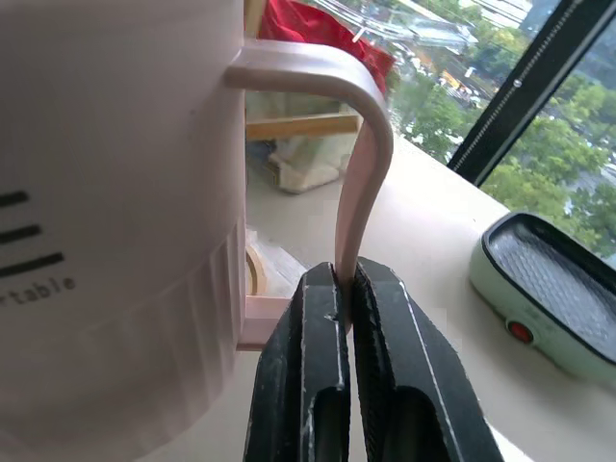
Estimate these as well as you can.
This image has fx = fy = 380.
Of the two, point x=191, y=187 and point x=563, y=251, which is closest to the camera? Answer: I'd say point x=191, y=187.
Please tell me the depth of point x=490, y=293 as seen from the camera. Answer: 345 mm, roughly.
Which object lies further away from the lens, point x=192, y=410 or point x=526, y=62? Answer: That's point x=526, y=62.
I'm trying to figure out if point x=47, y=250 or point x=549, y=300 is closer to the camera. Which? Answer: That would be point x=47, y=250.
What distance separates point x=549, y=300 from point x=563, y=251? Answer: ~98 mm
